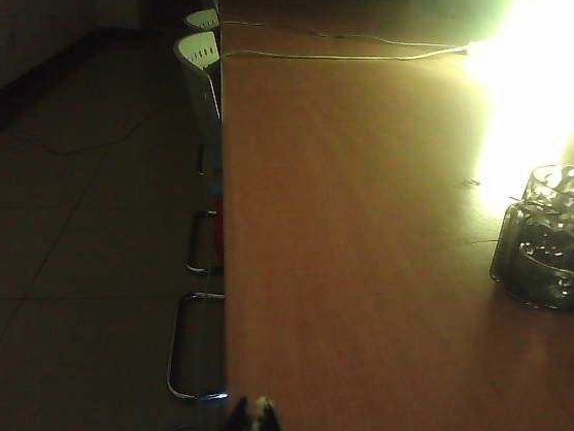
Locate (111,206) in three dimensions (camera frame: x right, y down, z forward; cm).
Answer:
(-82.6, -4.1, 223.8)

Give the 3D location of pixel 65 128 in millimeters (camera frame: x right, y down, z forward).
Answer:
(-1449, -569, 3133)

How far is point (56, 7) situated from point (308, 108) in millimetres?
4252

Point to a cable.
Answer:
[340, 58]

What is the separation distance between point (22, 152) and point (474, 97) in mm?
2571

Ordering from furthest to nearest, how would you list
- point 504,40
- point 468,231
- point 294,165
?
point 504,40 → point 294,165 → point 468,231

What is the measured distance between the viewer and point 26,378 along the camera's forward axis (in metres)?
1.331

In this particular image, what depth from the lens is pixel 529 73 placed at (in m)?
1.335

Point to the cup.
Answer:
(558,240)

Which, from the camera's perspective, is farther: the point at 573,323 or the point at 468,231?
the point at 468,231

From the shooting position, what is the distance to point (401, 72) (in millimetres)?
1235

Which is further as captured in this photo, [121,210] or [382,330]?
[121,210]

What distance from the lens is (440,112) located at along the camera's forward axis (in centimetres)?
89.9

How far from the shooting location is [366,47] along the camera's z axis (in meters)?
1.579

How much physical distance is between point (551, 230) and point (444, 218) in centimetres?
16.1

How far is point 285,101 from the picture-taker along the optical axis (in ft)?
2.963

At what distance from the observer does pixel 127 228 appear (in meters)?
2.074

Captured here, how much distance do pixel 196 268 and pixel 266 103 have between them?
109.3cm

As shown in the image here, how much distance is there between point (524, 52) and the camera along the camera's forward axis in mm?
1638
